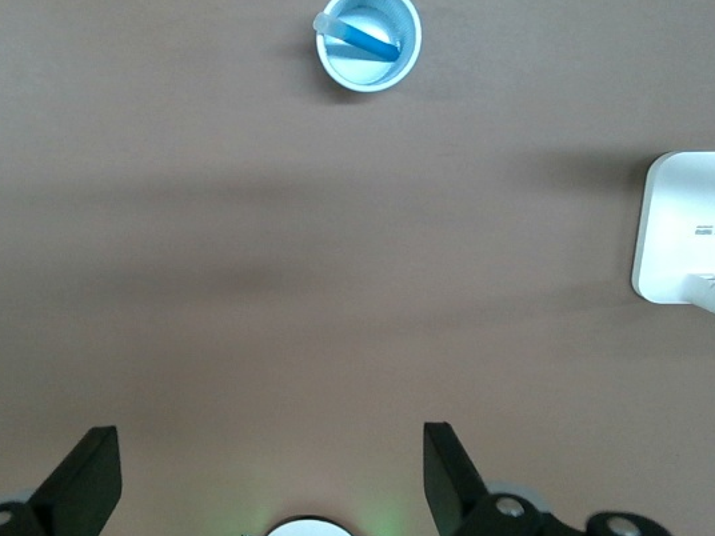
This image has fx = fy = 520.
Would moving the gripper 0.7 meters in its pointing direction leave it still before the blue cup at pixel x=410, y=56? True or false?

False.

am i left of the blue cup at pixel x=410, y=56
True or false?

True.

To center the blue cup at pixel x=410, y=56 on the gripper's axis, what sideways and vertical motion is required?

0.104 meters to the right / 0.189 meters up.

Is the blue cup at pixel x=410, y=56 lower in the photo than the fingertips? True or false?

False.

